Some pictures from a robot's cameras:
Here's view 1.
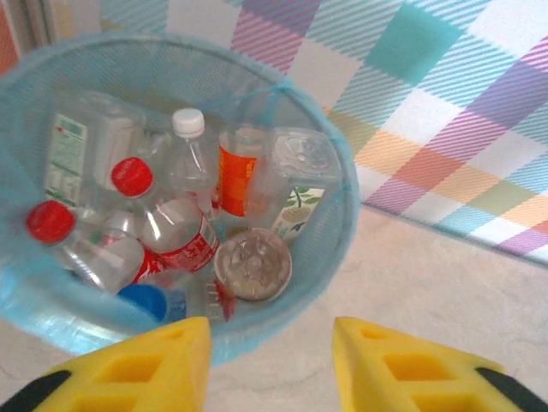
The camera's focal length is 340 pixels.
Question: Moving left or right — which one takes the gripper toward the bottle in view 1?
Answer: left

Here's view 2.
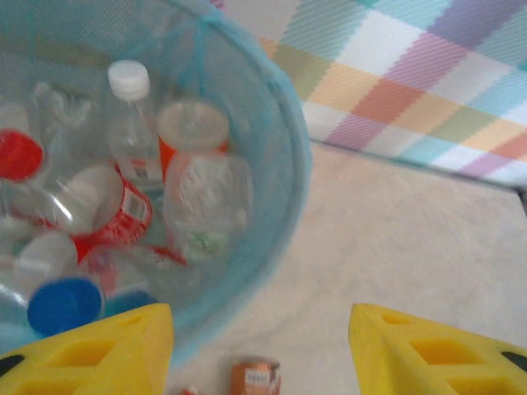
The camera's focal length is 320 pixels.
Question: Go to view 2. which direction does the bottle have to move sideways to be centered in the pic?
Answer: right

